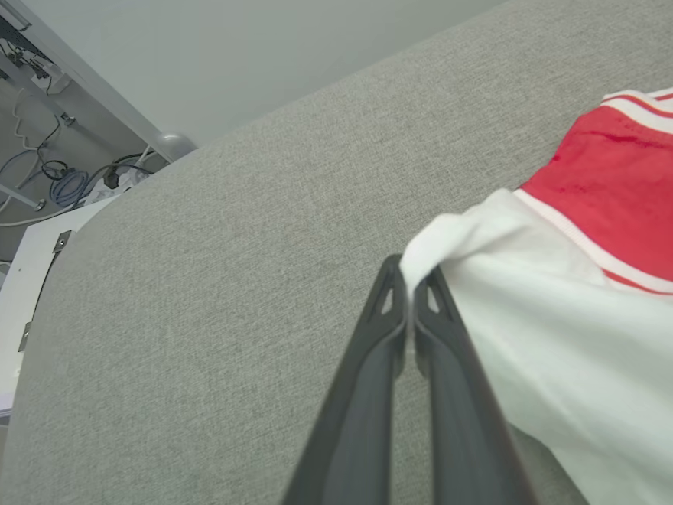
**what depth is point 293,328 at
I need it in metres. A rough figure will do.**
It's about 0.19 metres away.

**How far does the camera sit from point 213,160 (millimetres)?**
It's about 300 millimetres away.

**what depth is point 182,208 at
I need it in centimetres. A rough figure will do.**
It's roughly 28 centimetres from the lens.

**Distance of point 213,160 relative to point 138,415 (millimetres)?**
Looks like 180 millimetres.

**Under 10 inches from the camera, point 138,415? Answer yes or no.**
yes

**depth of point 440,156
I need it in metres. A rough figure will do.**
The depth is 0.20 metres.

